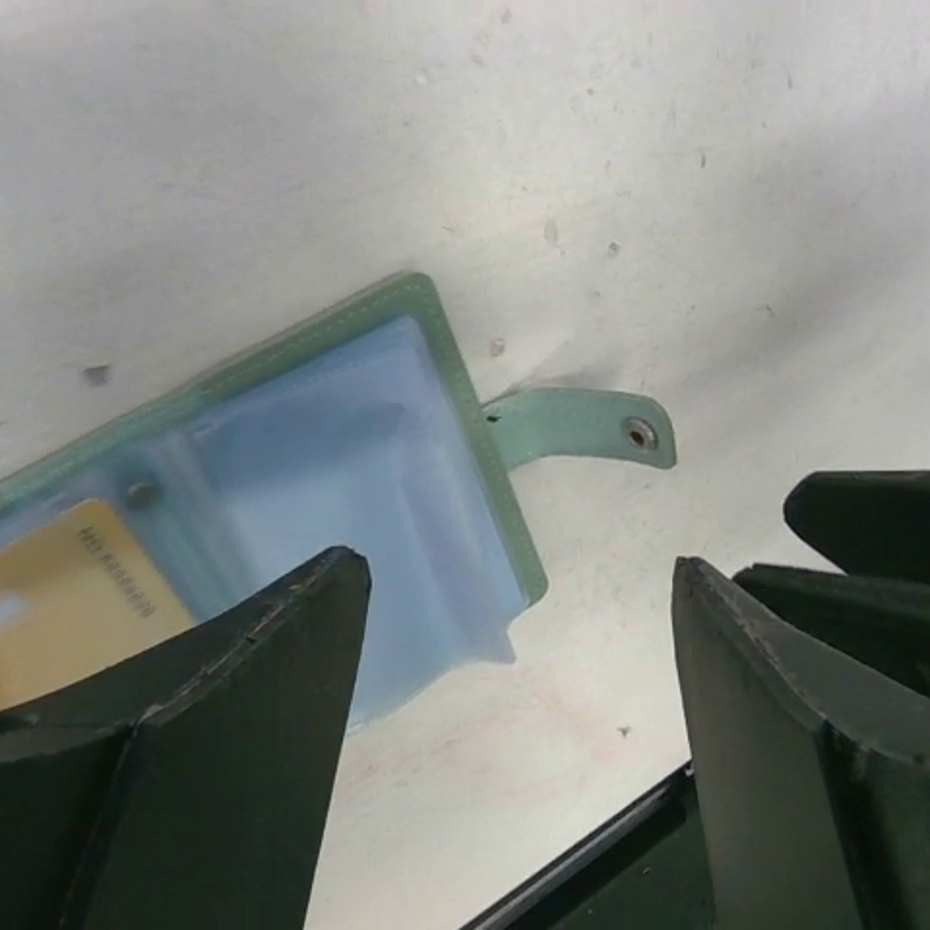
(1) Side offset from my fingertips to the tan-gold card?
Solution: left by 9.4 cm
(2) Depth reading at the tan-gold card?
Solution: about 17.3 cm
